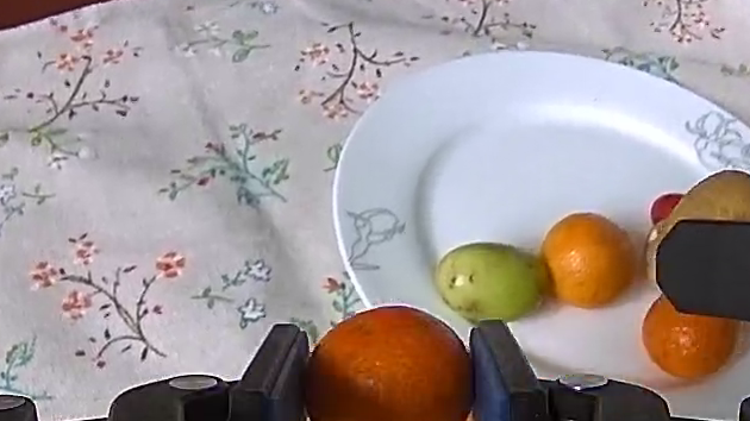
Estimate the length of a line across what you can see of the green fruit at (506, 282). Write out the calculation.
Real size ≈ 3.8 cm
Edge pixels: (435, 282), (549, 282)
Size in the image = 549 - 435 = 114 px
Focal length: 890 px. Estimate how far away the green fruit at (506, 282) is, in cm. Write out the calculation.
Depth = focal length × real size / size in the image = 890 × 3.8 / 114 = 29.7 cm
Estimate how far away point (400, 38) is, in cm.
40.8
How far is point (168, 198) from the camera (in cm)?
32.5
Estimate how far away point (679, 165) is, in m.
0.377
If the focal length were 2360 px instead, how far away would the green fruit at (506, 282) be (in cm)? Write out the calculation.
Depth = focal length × real size / size in the image = 2360 × 3.8 / 114 = 78.7 cm
